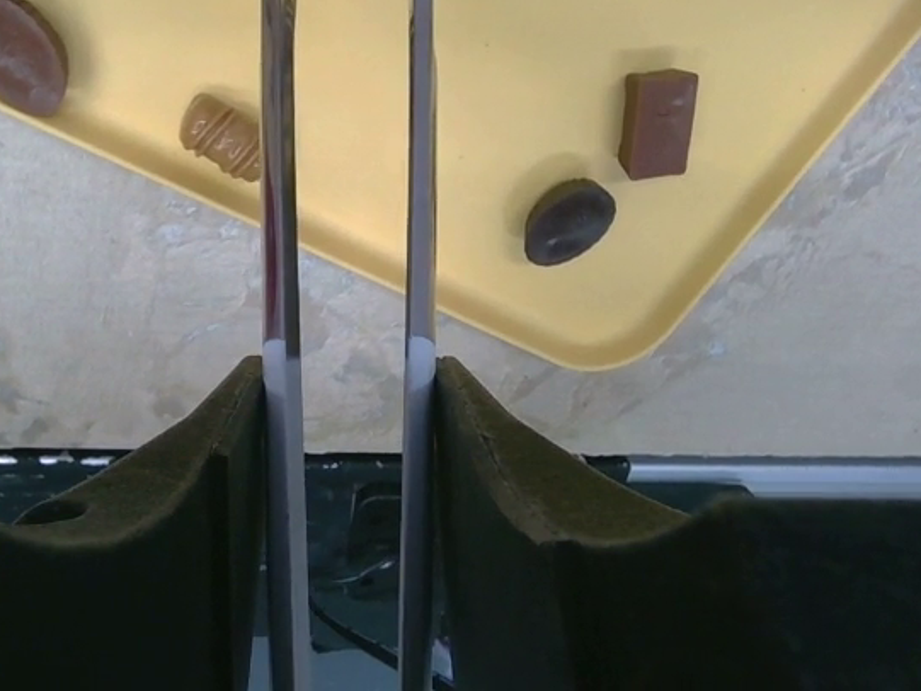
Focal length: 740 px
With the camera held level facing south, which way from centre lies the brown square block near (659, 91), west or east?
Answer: West
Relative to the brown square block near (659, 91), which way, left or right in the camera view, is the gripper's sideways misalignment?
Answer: Left
